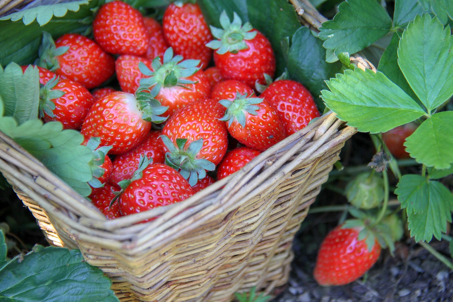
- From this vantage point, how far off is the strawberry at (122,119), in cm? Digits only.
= 26.5
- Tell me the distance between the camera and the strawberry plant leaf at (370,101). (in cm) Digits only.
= 25.0
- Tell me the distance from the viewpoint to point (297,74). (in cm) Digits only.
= 30.3
